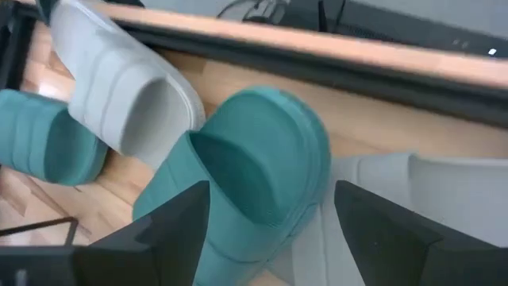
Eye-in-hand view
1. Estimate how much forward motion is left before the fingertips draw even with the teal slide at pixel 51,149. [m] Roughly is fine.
0.18m
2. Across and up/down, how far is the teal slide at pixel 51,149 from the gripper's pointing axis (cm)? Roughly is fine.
left by 24cm; down by 5cm
